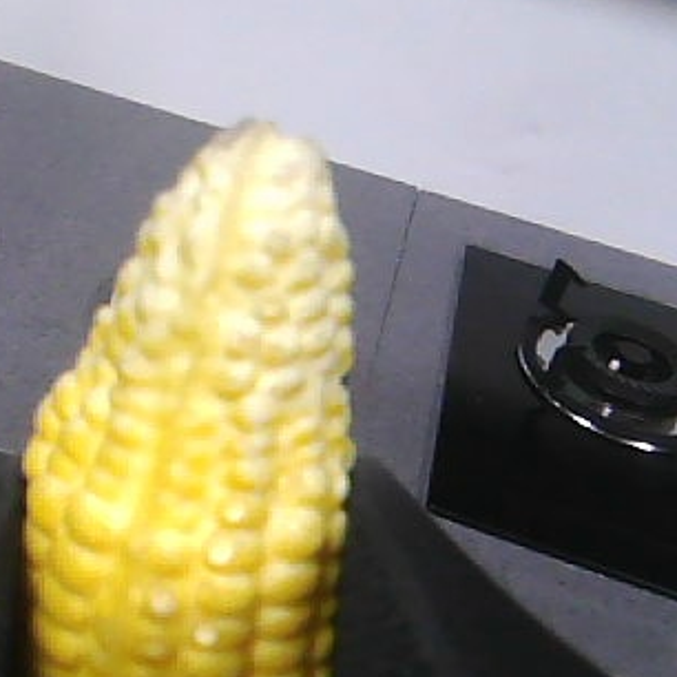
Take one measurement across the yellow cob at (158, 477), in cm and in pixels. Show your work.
Real span ≈ 3.3 cm
Edge pixels: (27, 472), (346, 486)
Span in pixels = √((346 - 27)² + (486 - 472)²) = 319 px
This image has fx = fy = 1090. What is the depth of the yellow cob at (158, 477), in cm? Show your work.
Distance from the camera = focal length · real span / span in pixels = 1090 · 3.3 / 319 = 11.3 cm
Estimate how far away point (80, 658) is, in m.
0.105
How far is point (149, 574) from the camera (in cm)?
10.2
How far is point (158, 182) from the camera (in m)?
1.091
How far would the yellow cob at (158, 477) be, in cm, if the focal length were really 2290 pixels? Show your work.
Distance from the camera = focal length · real span / span in pixels = 2290 · 3.3 / 319 = 23.7 cm
